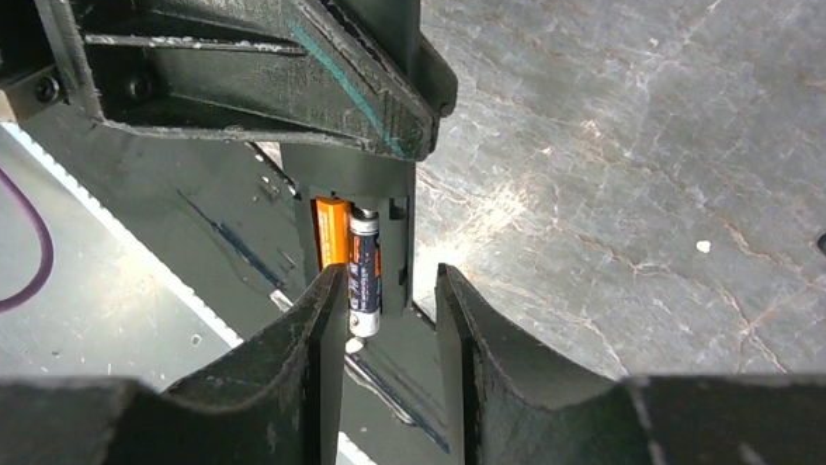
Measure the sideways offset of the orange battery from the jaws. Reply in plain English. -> For the fingers to line up with the orange battery, the hand should shift 0.6 inches to the left.
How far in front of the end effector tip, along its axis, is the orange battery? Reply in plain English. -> For the fingertips to be even with the orange battery, the arm must advance 0.8 inches.
